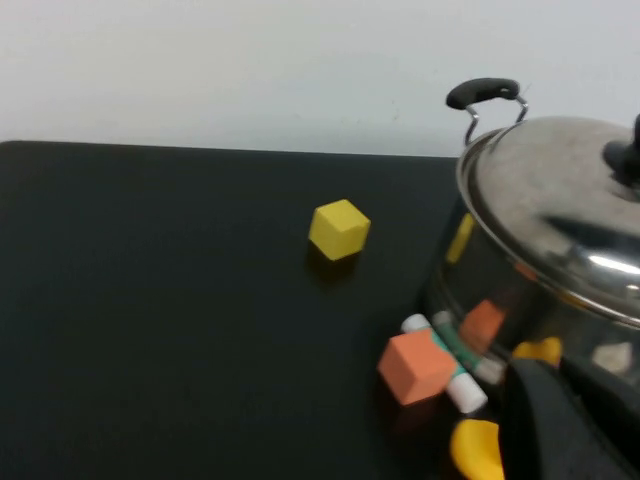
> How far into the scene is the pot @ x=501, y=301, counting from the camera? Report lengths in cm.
It's about 41.8 cm away.
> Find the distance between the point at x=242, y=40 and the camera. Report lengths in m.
About 0.597 m from the camera.
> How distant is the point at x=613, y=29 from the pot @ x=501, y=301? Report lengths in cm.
I get 45.5 cm.
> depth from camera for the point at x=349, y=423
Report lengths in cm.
Approximately 41.9 cm.
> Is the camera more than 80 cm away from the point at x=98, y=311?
Nope
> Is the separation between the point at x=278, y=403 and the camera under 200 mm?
Nope
